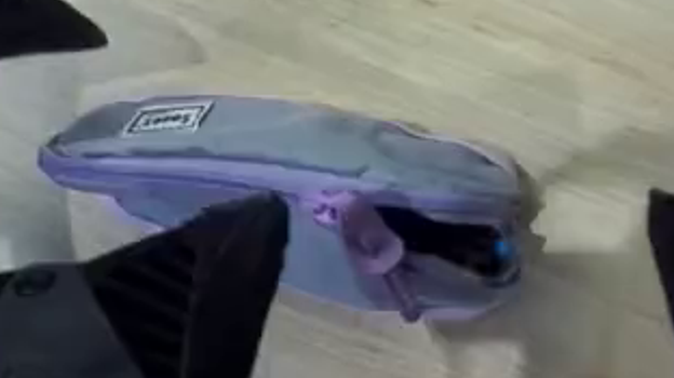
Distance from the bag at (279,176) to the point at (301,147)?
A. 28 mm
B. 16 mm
B
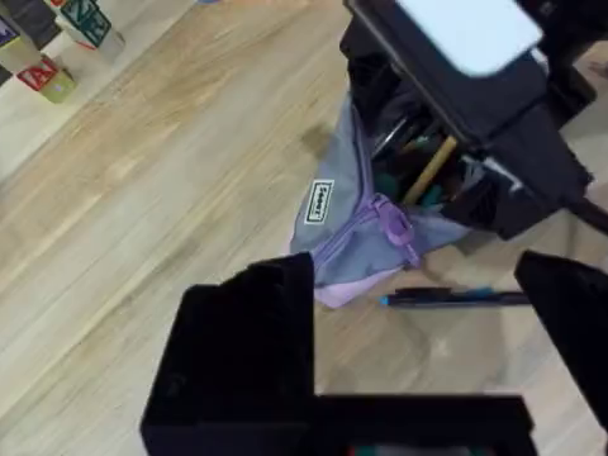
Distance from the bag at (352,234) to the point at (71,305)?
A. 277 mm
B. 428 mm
A
